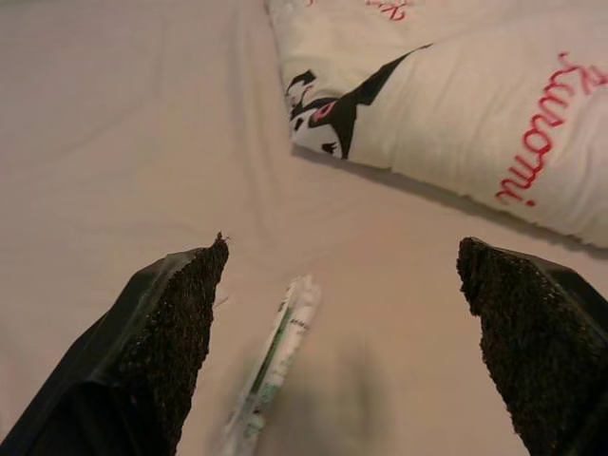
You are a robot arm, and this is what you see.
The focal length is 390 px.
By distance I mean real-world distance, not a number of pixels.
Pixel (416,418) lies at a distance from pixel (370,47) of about 15 inches.
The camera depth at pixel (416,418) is 11 inches.
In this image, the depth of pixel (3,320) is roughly 14 inches.
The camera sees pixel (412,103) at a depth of 13 inches.
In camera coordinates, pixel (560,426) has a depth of 3 inches.
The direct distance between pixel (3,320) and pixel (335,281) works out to 12 inches.
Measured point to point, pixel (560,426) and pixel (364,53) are 17 inches apart.
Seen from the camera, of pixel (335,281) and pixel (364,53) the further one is pixel (364,53).
